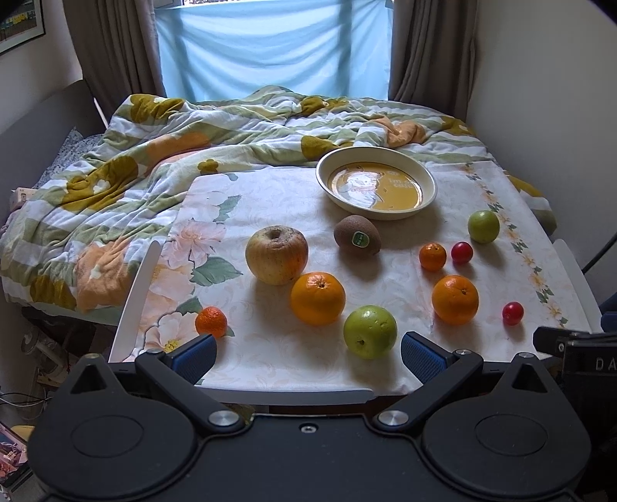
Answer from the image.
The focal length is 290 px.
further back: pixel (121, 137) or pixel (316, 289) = pixel (121, 137)
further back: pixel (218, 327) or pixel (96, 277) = pixel (96, 277)
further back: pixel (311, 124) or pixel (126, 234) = pixel (311, 124)
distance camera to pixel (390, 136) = 921 millimeters
